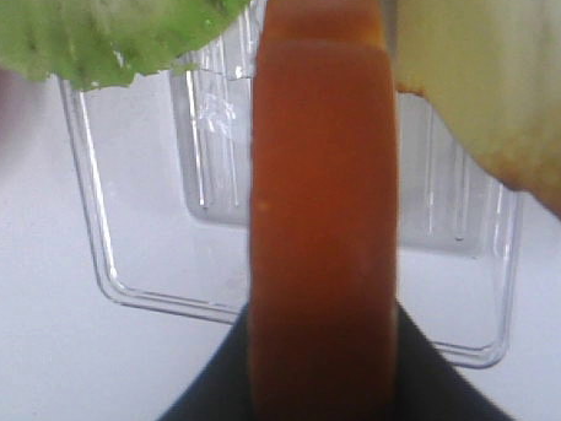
A straight line from the surface at (33, 242) to the surface at (276, 301) would be 24.4 cm long.
Between the surface at (120, 384) and the surface at (104, 10), the more distant from the lens is the surface at (120, 384).
The estimated distance from the surface at (269, 392) to the surface at (210, 317) is 20.0 cm.
In this image, the depth of the surface at (152, 36) is roughly 19.5 cm.
In camera coordinates, the surface at (269, 392) has a depth of 7.9 cm.
The distance of the surface at (104, 10) from the surface at (120, 384) is about 19.8 cm.
